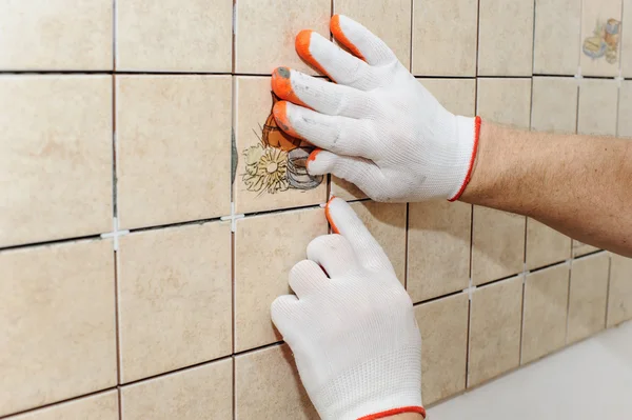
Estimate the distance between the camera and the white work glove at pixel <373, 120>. About 30.0 inches.
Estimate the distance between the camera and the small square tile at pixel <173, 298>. About 28.6 inches.
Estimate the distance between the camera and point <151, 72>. About 27.3 inches.
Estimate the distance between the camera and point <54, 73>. About 25.8 inches.
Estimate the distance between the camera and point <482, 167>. About 32.4 inches.
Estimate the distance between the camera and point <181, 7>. About 27.5 inches.
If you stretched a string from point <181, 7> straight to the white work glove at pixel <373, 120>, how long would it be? About 6.7 inches.
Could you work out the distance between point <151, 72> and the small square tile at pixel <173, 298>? About 6.5 inches.
